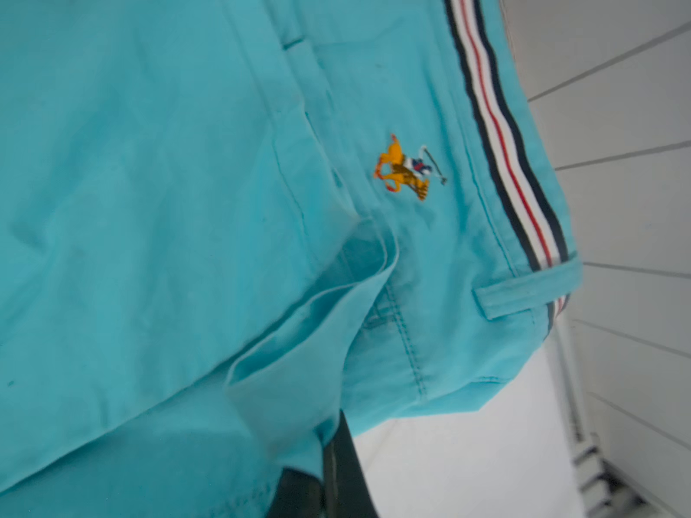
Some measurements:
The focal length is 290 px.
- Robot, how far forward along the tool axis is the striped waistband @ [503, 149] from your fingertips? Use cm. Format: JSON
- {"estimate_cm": 8.0}
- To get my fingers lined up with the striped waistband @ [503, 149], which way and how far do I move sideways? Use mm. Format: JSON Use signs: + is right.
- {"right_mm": 82}
